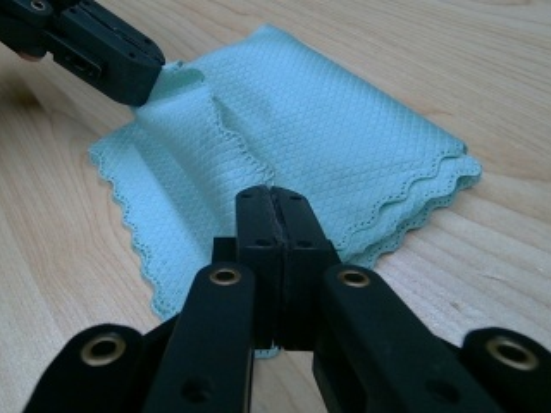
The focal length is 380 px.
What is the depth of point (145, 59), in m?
0.150
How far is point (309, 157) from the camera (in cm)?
14.1
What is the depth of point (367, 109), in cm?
14.9
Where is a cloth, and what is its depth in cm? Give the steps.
Location: (257, 116)
Edges: (126, 224), (406, 108)
Size in pixels = √((406 - 126)² + (224 - 108)²) = 303 px
True size ≈ 12.1 cm
Depth = focal length · true size / size in pixels = 380 · 12.1 / 303 = 15.2 cm
